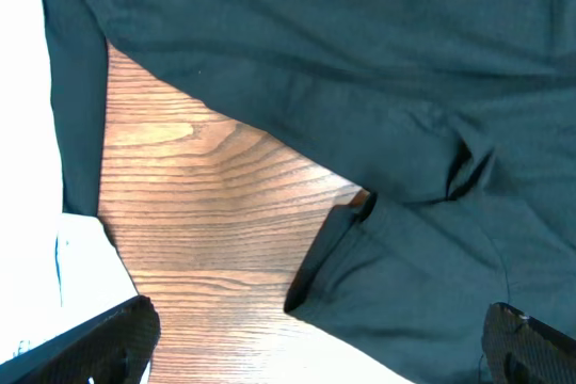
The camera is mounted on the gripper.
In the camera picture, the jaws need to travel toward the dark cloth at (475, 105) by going up.
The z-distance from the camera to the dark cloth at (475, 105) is 0.268 m.
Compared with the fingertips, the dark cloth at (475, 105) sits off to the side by 0.120 m to the right.
